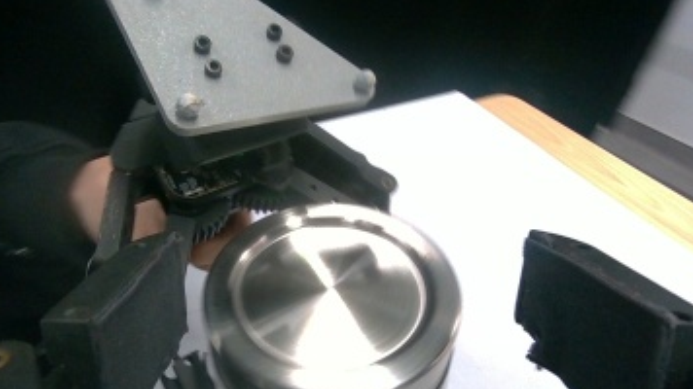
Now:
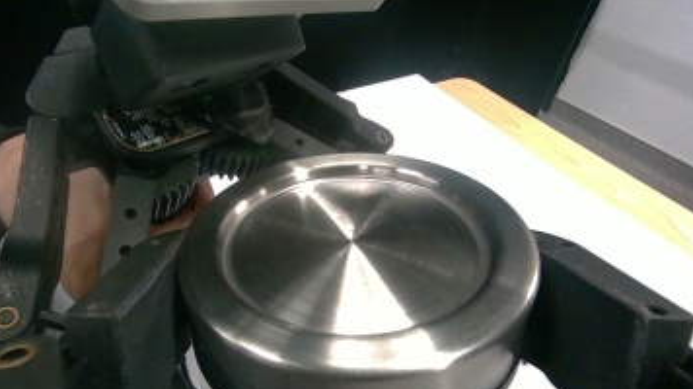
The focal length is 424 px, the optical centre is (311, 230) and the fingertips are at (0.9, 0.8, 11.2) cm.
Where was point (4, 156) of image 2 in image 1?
[90, 174]
